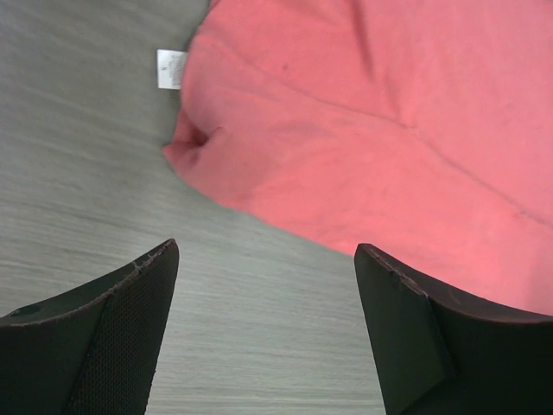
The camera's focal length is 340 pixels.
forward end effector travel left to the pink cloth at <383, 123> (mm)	187
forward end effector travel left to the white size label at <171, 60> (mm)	156
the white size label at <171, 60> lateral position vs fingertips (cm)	left 7.1
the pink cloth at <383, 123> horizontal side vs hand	right
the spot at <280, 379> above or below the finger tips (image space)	below
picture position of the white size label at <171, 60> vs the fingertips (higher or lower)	higher
